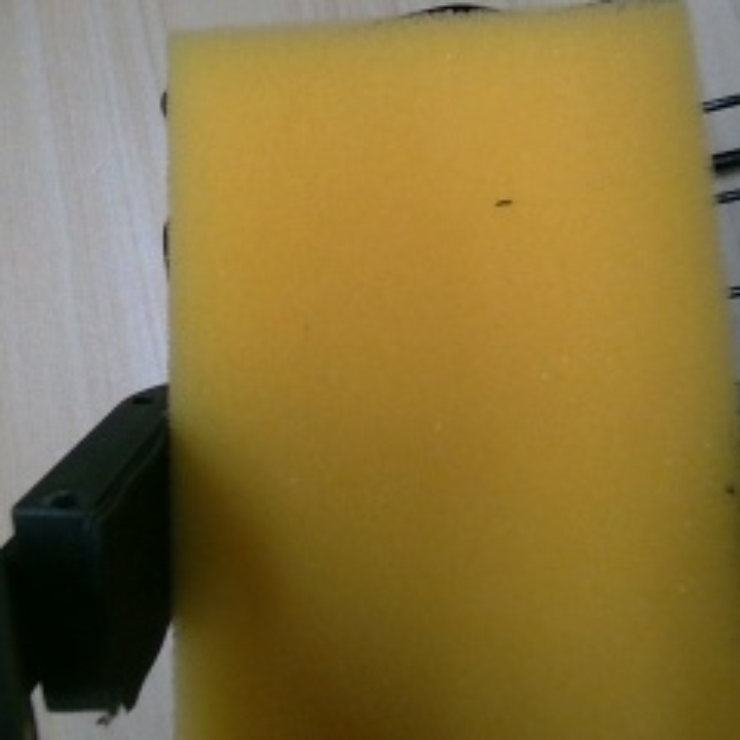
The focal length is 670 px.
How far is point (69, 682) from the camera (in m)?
0.07
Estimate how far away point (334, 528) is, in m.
0.07
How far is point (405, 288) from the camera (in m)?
0.08
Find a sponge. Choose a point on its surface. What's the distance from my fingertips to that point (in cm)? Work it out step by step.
Where the fingertips would meet: at (428, 408), depth: about 11.2 cm
Sponge: at (448, 383), depth: about 7.5 cm
Forward = object depth - fingertip depth = 7.5 - 11.2 = -3.7 cm
Right of the fingertips: about -0.1 cm
Down from the fingertips: about -0.5 cm
Distance = sqrt(forward^2 + right^2 + down^2) = sqrt((-3.7)^2 + (-0.1)^2 + (-0.5)^2) = 3.7 cm
